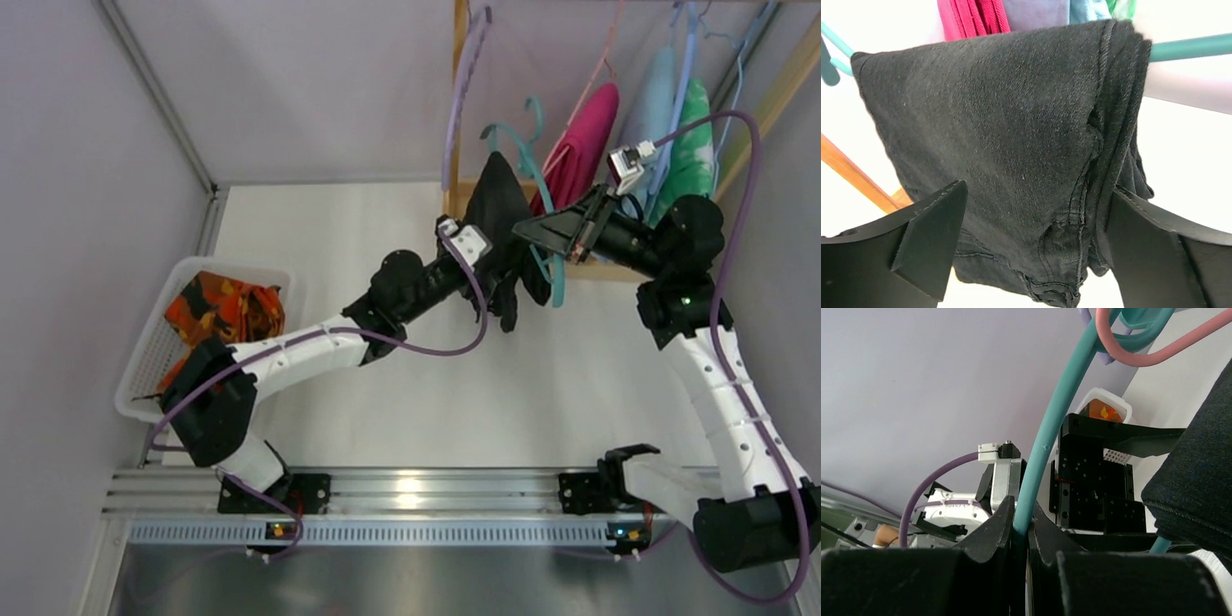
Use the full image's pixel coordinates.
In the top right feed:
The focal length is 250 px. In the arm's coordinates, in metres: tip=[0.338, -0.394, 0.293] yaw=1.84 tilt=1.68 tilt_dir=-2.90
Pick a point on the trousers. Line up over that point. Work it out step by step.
Trousers: pixel (1007, 128)
Spot straight below the gripper: (1031, 186)
Gap right in the image ~ 0.000 m
Gap up in the image ~ -0.005 m (as if seen from straight overhead; perspective puts the point's pixel above the landing spot)
Image right, in the arm's axes = (cos(yaw), sin(yaw)) = (cos(1.84), sin(1.84)) = (-0.266, 0.964)
Image up, in the arm's axes = (-sin(yaw), cos(yaw)) = (-0.964, -0.266)
Move = gap right * image right + gap up * image up = 0.000 * (-0.266, 0.964) + (-0.005) * (-0.964, -0.266) = (0.005, 0.001) m
Target = tip + move = (0.338, -0.394) + (0.005, 0.001) = (0.343, -0.393) m
Length of the move = sqrt(0.005**2 + 0.001**2) = 0.005 m
Lined up before the move (within 0.02 m)? 0.005 < 0.02, so yes
